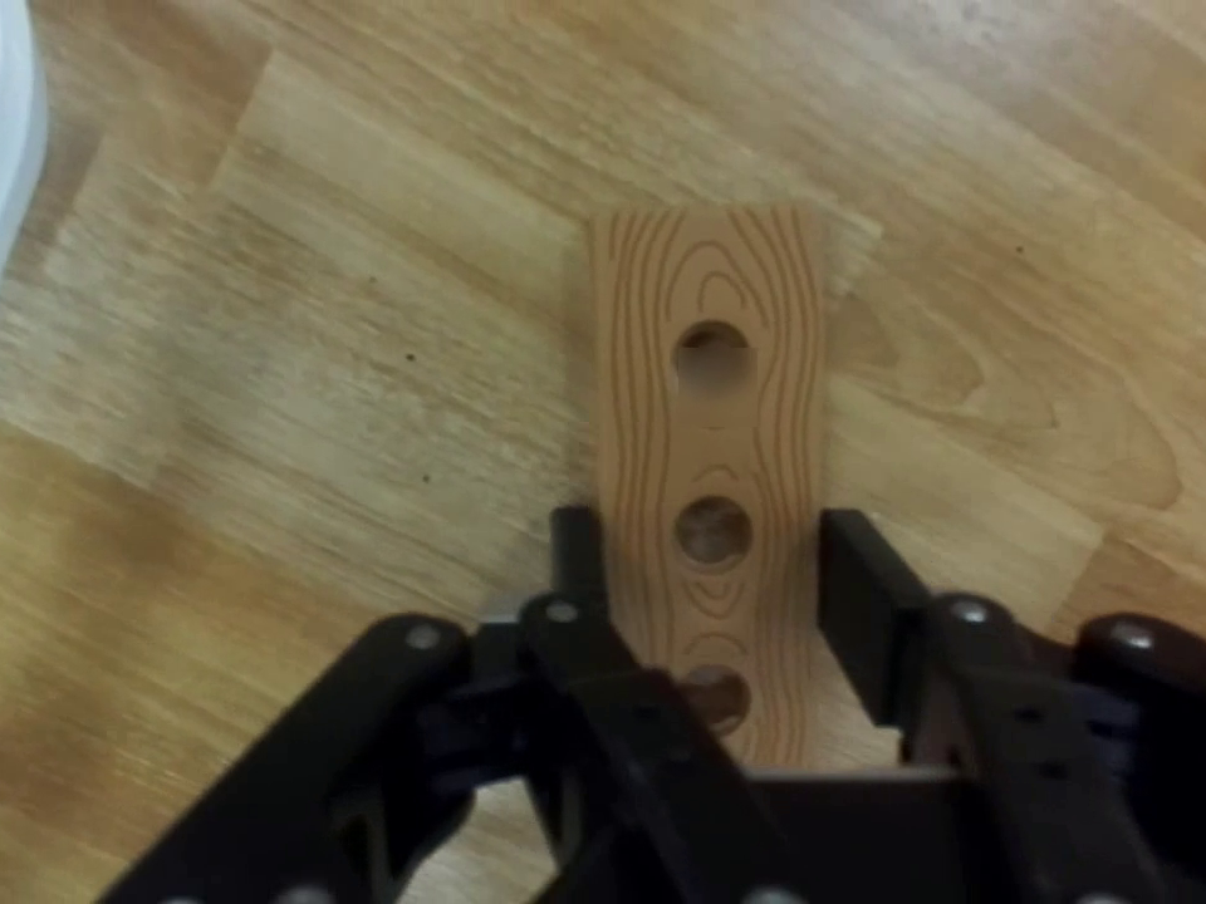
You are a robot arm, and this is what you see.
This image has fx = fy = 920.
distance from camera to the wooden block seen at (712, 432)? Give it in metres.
0.158m.
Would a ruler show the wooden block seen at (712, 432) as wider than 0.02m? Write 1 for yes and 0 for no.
1
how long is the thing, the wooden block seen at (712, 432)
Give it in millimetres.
79mm.
